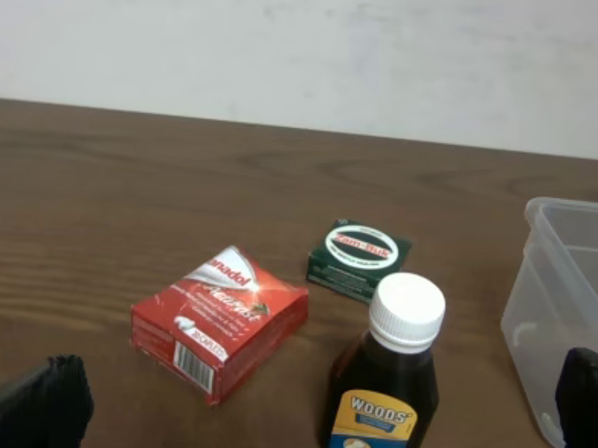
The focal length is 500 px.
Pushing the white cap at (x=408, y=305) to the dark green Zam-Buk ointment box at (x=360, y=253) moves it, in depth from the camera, farther
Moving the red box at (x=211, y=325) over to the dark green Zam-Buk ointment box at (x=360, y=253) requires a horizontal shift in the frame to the right.
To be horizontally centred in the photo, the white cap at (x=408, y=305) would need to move left.
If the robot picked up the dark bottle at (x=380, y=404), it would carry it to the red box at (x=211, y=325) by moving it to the left in the frame.
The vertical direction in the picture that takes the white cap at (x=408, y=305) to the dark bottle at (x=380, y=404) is down.
